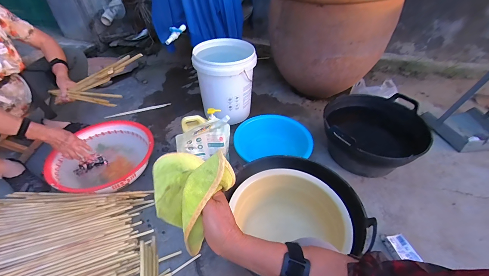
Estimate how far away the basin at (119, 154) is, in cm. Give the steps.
Edges: (45, 159), (151, 155)
Real size ≈ 43.9 cm
Apparent size = sqrt((151 - 45)^2 + (159 - 155)^2) = 106 px
Focal length ≈ 240 px
Distance = focal length * real size / apparent size = 240 * 43.9 / 106 = 99.4 cm
